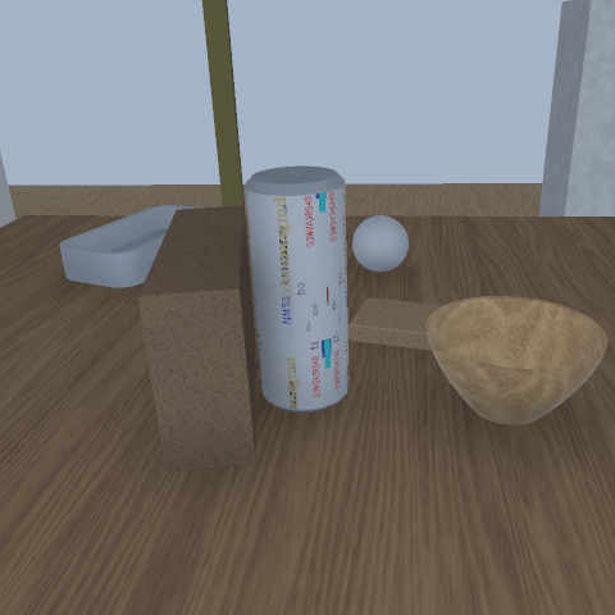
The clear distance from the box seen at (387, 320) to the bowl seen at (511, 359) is 1.3 inches.
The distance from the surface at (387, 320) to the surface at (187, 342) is 7.4 inches.
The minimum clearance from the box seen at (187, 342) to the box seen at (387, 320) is 2.6 inches.
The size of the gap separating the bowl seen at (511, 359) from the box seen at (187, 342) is 3.8 inches.
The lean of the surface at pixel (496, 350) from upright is 33°.
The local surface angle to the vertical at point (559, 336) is 25°.
